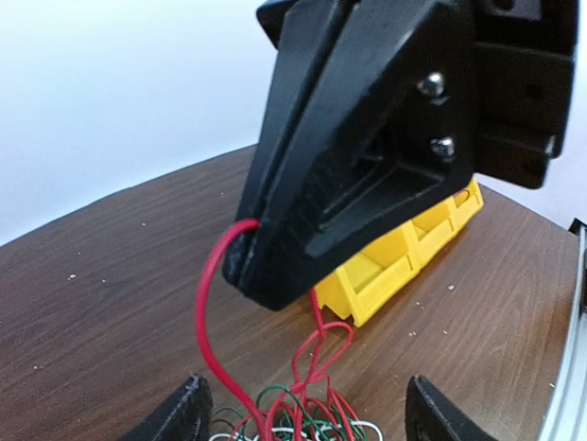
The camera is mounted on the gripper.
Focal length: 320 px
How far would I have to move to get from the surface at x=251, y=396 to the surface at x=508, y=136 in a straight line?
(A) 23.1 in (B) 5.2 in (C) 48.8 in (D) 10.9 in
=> D
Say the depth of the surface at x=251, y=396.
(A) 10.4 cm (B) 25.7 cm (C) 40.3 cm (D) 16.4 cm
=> B
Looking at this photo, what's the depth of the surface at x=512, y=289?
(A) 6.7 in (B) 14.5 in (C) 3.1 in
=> B
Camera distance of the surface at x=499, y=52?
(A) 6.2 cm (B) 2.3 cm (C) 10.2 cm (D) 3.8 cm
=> A
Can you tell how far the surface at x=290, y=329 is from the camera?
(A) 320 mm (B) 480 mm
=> A
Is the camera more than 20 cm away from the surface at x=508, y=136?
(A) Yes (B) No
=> B
